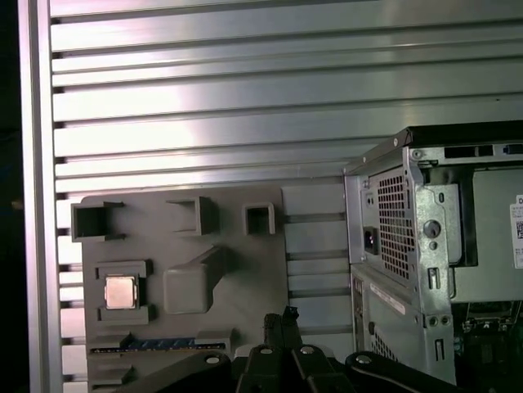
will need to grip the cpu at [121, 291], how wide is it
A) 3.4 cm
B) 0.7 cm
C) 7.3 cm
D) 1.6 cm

A

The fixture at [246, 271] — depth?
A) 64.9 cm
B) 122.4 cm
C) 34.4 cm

C

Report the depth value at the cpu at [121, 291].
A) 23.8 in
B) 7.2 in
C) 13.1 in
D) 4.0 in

C

